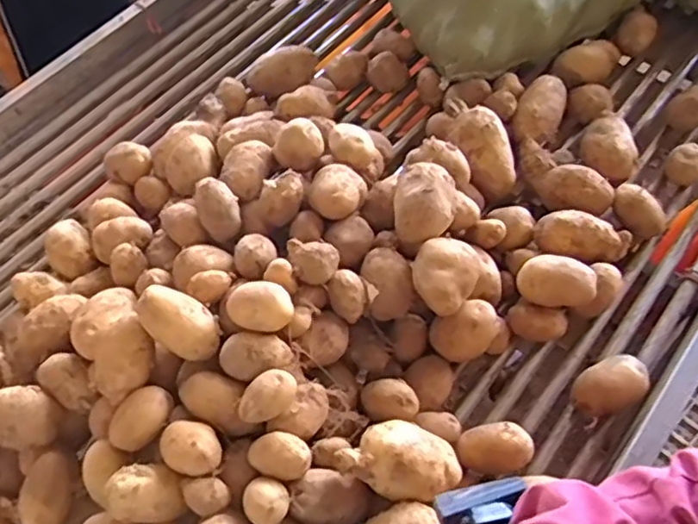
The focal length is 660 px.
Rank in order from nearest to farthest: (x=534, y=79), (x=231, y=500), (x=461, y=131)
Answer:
1. (x=231, y=500)
2. (x=461, y=131)
3. (x=534, y=79)

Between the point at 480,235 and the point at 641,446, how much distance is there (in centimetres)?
29.7

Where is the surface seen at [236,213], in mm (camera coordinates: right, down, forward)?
(-131, -57, 773)

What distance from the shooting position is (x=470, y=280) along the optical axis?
2.345ft

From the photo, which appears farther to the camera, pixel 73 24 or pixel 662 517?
pixel 73 24

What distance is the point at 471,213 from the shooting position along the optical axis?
31.89 inches

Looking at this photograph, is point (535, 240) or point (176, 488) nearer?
point (176, 488)

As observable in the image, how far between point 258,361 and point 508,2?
63.1 cm

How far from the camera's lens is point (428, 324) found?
0.78 metres

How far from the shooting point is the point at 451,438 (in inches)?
27.08

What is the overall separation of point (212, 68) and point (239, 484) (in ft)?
2.61

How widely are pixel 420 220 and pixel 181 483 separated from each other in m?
0.37

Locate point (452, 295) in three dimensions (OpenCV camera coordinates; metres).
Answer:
(0.111, 0.035, 0.705)

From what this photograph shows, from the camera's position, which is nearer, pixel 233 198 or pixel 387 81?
pixel 233 198

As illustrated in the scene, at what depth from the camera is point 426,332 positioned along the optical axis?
76.6 centimetres

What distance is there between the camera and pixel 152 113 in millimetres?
1180

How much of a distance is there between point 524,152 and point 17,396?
0.68m

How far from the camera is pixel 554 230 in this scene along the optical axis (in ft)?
2.59

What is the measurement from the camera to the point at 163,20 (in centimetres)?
115.5

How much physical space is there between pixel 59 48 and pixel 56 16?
0.251 feet

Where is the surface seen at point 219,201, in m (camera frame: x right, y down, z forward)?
(-0.152, -0.071, 0.773)

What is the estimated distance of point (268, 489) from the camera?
600mm

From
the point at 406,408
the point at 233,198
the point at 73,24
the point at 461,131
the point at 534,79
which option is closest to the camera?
the point at 406,408
